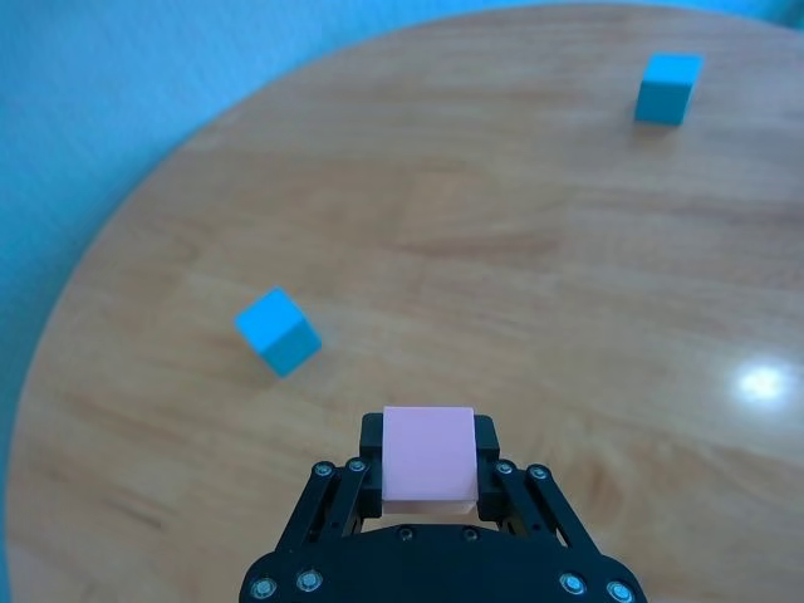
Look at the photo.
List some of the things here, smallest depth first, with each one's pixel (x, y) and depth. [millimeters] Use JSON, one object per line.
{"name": "blue cube", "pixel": [274, 325], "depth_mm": 261}
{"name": "blue cube", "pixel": [665, 92], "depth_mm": 311}

